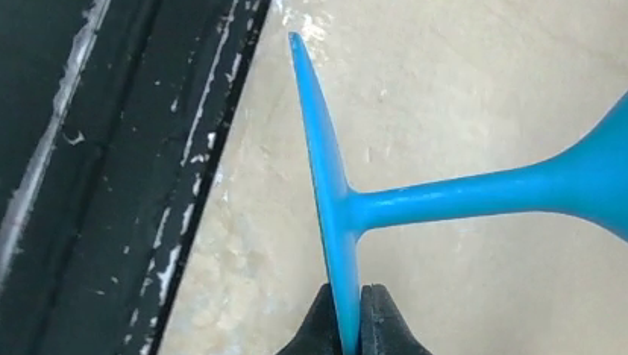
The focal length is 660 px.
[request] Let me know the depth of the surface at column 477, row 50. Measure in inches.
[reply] about 13.3 in
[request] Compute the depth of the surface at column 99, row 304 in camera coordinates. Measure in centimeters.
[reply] about 26.7 cm
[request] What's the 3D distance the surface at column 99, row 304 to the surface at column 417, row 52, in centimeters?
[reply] about 18.9 cm
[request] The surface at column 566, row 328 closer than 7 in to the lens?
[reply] no
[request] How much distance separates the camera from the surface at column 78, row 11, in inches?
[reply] about 11.2 in
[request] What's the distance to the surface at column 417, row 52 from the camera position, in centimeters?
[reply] about 33.0 cm
